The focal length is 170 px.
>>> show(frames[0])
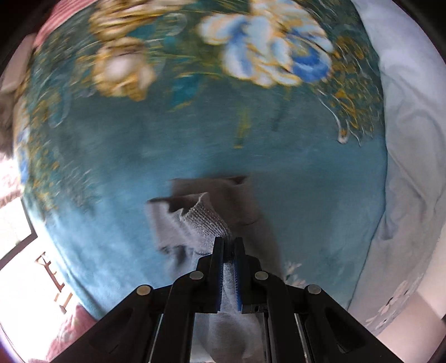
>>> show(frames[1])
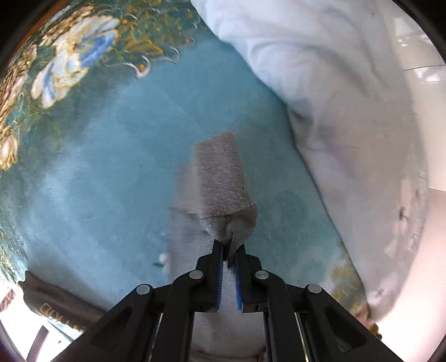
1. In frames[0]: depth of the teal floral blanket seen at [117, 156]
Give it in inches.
8.1 inches
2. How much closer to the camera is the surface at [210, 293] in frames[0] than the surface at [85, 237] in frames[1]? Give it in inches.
4.0 inches
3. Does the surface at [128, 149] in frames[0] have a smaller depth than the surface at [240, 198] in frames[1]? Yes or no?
No
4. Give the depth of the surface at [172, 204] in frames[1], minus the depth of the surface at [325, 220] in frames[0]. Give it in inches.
-3.0 inches
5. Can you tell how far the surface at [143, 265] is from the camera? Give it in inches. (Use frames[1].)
7.7 inches
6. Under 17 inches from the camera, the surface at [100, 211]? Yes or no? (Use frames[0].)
Yes
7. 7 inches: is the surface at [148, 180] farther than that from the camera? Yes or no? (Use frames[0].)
Yes
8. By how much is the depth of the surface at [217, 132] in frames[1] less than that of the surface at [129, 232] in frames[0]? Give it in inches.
1.6 inches
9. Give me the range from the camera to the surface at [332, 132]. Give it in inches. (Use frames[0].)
8.8 inches
